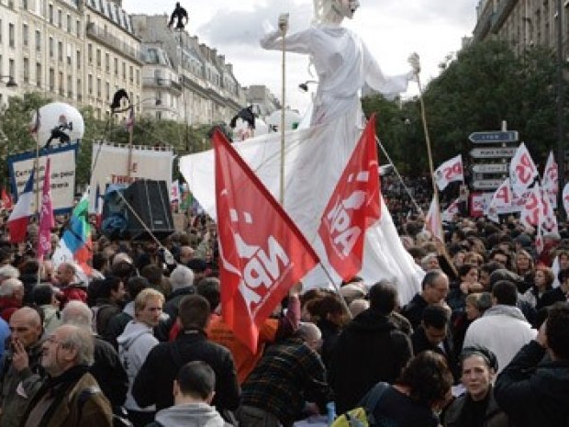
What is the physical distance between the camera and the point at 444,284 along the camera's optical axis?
800 centimetres

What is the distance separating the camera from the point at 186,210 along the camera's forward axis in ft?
90.2

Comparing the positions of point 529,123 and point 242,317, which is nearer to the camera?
point 242,317

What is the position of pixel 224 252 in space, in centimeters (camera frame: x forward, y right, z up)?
(689, -38, -24)

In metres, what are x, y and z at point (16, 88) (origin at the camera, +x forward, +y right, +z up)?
(72.67, -17.74, 8.28)

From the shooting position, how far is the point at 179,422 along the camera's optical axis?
185 inches

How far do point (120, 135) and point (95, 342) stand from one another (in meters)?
61.9

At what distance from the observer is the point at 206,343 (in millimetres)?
6140

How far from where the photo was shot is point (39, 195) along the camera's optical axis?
1469 cm

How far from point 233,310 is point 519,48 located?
5944cm

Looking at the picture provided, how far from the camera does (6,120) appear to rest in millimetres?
54114

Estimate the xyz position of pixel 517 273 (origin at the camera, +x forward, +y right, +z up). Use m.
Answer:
(11.78, 2.50, -0.64)

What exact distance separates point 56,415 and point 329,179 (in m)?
8.64

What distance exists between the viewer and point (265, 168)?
13.6 m

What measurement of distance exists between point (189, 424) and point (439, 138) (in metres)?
41.7

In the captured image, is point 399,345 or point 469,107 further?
point 469,107

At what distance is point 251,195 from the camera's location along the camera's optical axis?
716 centimetres

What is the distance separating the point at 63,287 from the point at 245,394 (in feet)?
13.5

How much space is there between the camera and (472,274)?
30.7ft

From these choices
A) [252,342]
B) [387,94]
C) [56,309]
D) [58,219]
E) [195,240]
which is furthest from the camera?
[58,219]

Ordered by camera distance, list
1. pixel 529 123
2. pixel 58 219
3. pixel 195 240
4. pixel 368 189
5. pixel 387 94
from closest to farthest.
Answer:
1. pixel 368 189
2. pixel 387 94
3. pixel 195 240
4. pixel 58 219
5. pixel 529 123

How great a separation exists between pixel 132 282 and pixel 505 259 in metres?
4.76

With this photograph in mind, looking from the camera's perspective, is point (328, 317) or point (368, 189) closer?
point (328, 317)
